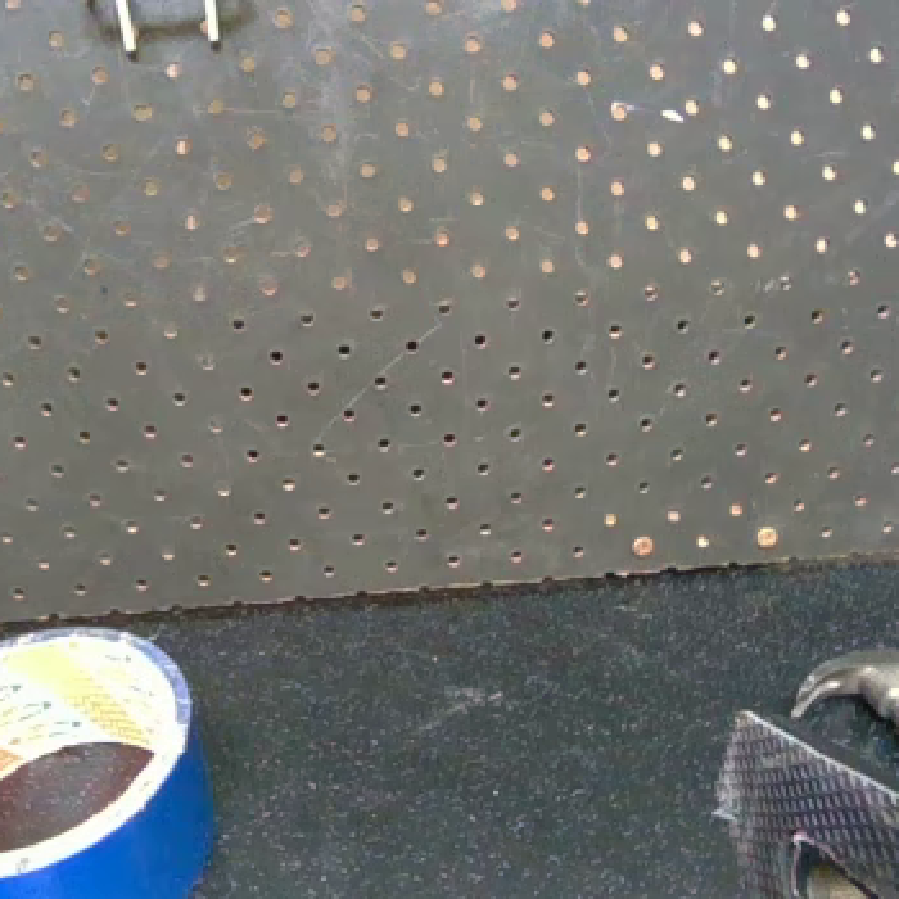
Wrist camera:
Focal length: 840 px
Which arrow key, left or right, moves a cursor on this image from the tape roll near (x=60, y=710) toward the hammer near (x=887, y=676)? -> right
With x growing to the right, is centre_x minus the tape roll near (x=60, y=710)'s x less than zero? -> no
